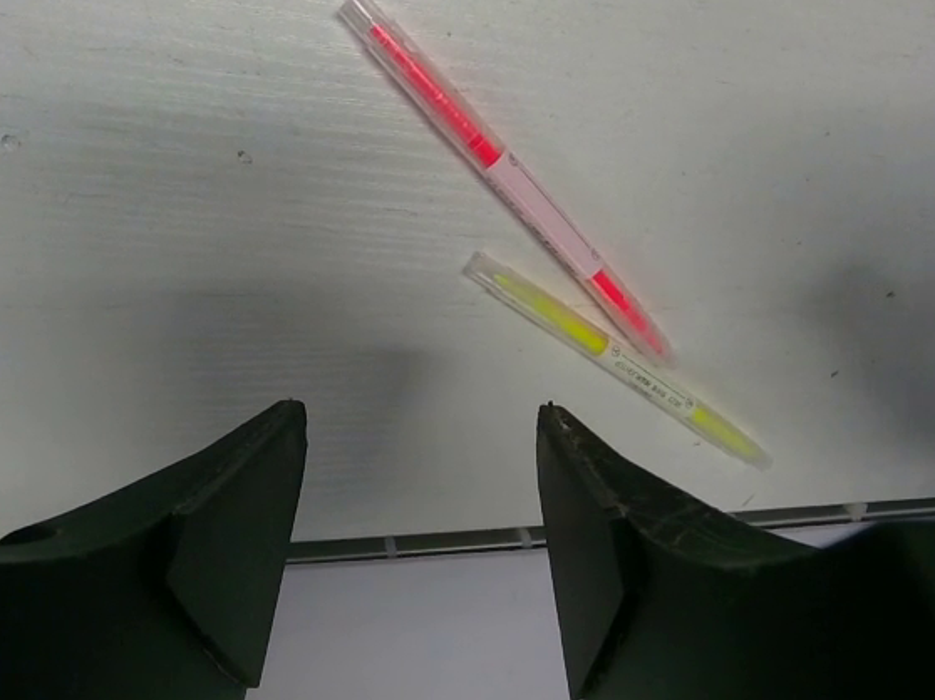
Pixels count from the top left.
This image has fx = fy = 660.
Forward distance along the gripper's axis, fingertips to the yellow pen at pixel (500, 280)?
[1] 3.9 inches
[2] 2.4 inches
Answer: [2]
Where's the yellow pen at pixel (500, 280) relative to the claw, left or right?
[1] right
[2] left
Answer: [1]
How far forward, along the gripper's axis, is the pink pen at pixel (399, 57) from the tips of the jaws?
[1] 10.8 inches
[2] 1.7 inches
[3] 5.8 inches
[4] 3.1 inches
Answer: [4]
